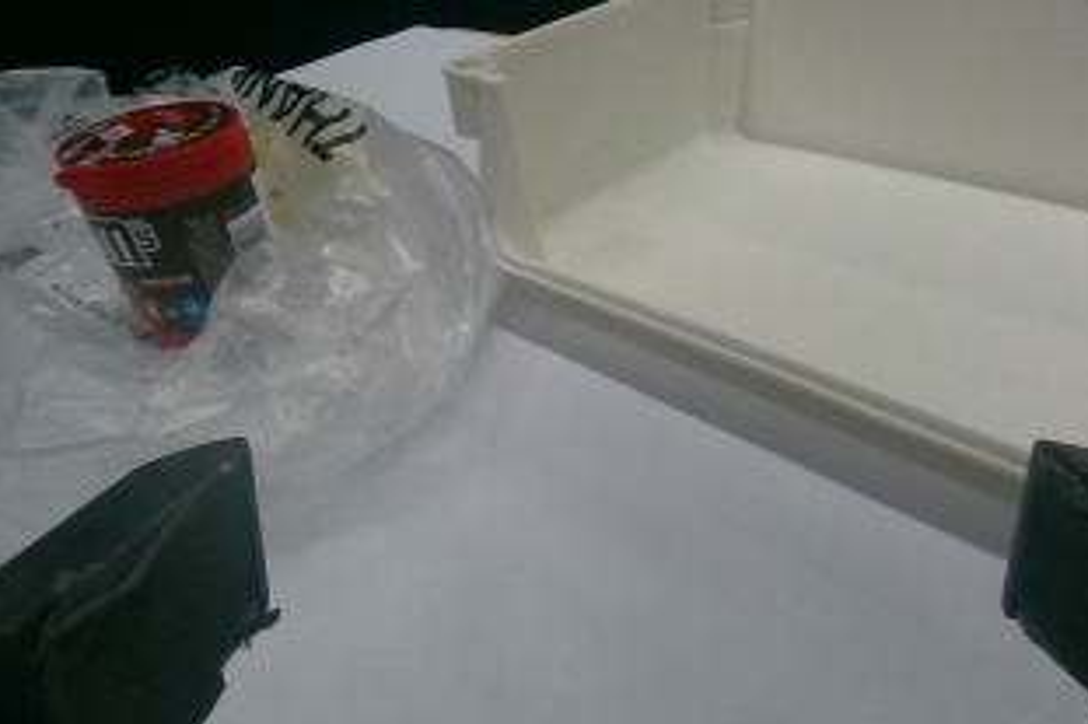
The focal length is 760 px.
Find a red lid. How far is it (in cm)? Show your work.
Location: (162, 152)
Endpoints: (57, 180), (247, 133)
Apparent size = √((247 − 57)² + (180 − 133)²) = 196 px
Real size ≈ 6.4 cm
Distance from the camera = focal length × real size ÷ apparent size = 760 × 6.4 ÷ 196 = 24.8 cm
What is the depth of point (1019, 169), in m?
0.327
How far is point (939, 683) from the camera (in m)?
0.171
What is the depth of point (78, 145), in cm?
26.4
